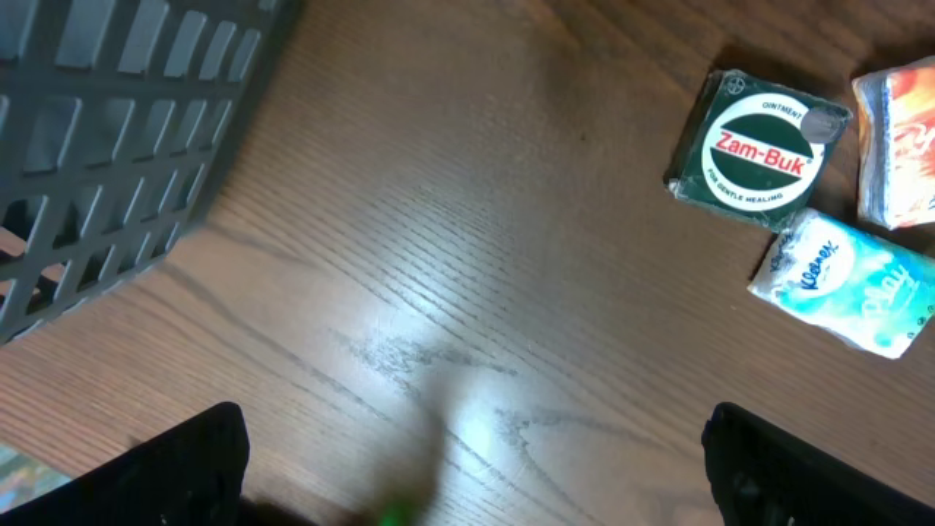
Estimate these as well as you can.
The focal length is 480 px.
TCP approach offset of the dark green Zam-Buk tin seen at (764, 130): 0.161 m
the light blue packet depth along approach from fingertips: 0.135 m
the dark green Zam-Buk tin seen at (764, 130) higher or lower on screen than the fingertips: higher
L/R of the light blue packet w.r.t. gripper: right
